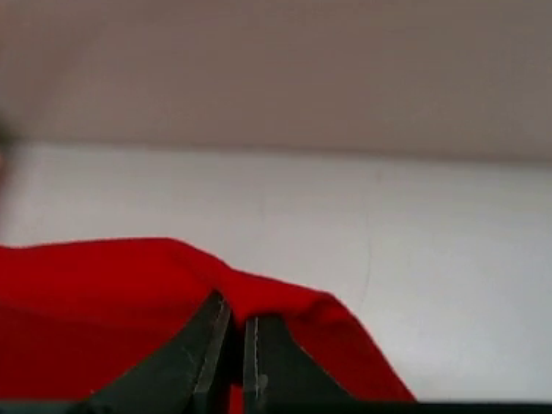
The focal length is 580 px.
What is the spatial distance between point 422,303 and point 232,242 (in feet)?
0.746

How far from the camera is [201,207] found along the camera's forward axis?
705 millimetres

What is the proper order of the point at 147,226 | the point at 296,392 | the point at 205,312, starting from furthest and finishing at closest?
the point at 147,226 → the point at 205,312 → the point at 296,392

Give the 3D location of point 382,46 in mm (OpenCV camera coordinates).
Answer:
(86, -129, 471)

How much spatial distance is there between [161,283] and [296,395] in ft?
0.298

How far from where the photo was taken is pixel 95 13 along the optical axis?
1.663 feet

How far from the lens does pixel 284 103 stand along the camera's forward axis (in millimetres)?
561

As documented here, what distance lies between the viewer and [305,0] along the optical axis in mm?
447

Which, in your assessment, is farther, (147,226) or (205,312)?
(147,226)

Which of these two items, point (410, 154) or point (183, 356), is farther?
point (410, 154)

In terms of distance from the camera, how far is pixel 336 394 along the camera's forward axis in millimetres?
82

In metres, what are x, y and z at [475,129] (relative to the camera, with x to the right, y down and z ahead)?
(0.182, -0.070, 0.534)

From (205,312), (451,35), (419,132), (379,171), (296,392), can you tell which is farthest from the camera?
(379,171)

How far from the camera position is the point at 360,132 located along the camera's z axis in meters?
0.574

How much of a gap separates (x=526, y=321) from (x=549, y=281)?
4.6cm

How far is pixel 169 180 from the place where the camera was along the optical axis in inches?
28.99

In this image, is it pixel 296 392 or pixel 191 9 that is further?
pixel 191 9

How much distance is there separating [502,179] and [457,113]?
0.374ft

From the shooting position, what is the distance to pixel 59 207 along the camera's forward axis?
2.541ft

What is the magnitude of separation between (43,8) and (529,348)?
537 millimetres

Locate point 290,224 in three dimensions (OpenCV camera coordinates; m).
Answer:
(0.016, 0.021, 0.658)

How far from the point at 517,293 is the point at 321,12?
12.64 inches

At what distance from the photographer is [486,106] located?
50.4cm
